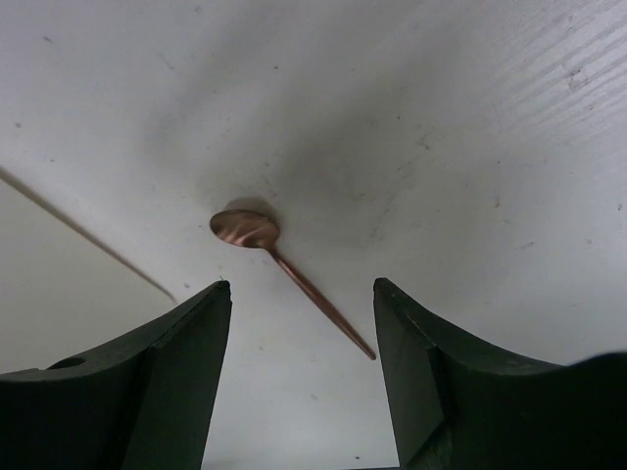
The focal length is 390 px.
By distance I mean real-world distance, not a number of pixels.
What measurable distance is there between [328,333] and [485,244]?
0.334ft

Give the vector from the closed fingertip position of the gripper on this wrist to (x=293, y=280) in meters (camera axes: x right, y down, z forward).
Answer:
(-0.006, 0.002, 0.043)

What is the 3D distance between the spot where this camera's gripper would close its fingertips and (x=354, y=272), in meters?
0.037

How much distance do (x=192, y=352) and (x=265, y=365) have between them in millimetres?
167

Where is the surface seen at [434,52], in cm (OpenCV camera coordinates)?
(3.4, -5.3, 10.9)

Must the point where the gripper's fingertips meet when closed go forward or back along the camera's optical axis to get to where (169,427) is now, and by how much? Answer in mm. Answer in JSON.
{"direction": "back", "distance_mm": 63}

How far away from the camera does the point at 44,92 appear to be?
153mm

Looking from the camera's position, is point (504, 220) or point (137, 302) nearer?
point (504, 220)

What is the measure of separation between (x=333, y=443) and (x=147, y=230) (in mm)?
238

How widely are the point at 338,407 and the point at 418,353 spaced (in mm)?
214

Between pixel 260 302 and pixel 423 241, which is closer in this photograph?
pixel 423 241

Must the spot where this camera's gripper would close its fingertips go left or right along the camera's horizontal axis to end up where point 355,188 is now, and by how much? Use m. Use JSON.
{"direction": "right", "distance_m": 0.020}

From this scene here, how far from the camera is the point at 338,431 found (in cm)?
30.2

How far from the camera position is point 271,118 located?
136 mm

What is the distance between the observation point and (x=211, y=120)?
0.468ft

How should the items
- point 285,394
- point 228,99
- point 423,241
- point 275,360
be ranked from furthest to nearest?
point 285,394 > point 275,360 > point 423,241 > point 228,99

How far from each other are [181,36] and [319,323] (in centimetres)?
14.9

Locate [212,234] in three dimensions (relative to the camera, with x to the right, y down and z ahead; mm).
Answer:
(-49, -2, 184)

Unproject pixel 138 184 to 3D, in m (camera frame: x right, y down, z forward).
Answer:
(-0.080, -0.024, 0.174)

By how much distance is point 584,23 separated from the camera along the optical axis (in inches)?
3.81

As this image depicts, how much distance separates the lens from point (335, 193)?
15.1 cm

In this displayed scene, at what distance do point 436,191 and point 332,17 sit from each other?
0.067 m

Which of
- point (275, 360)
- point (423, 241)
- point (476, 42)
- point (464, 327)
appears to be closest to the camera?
point (476, 42)

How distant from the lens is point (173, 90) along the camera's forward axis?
5.44 inches

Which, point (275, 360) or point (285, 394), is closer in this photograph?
point (275, 360)

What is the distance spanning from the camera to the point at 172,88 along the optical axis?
0.451 feet

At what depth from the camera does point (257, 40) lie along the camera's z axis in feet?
0.392
